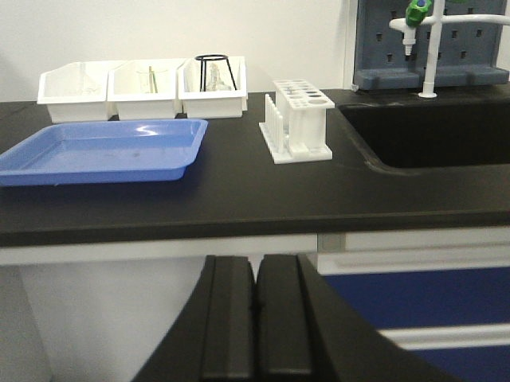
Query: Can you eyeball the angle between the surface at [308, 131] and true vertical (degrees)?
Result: 1°
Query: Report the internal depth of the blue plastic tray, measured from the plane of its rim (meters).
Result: 0.03 m
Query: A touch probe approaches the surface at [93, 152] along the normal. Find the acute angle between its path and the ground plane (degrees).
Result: 89°
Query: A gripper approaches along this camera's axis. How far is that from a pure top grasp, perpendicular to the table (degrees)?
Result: 63°
